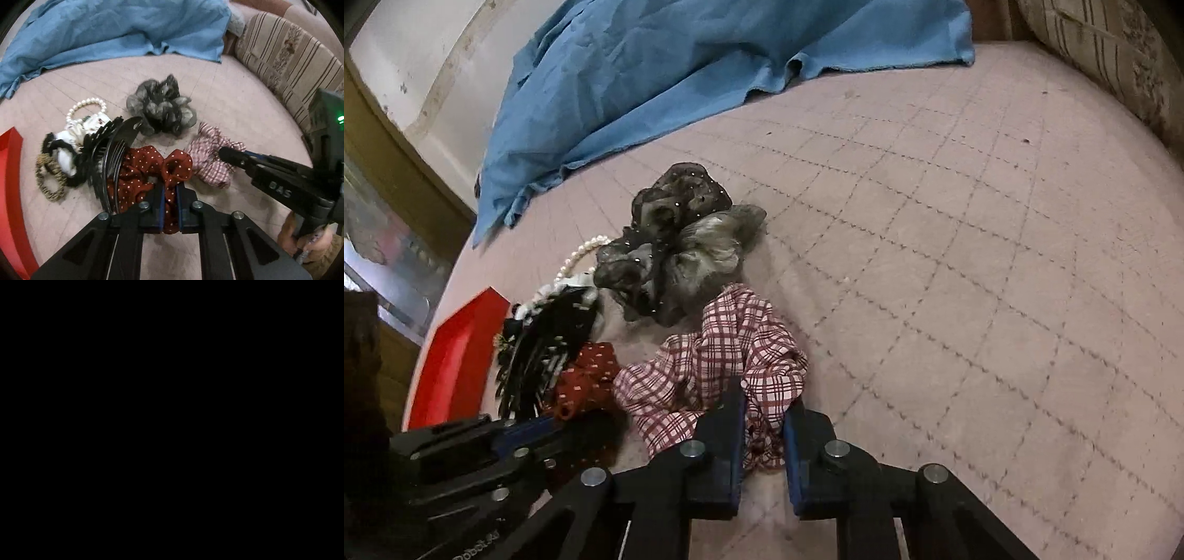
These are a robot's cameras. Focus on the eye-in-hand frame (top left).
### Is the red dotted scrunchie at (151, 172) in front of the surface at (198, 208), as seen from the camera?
no

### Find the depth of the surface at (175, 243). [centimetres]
Its depth is about 11.7 centimetres.

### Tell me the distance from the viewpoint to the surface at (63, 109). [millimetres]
Its depth is about 174 millimetres.

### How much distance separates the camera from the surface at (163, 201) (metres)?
About 0.084 metres from the camera.

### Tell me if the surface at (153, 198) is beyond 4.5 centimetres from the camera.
yes

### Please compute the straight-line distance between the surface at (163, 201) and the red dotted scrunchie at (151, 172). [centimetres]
Roughly 4.2 centimetres.

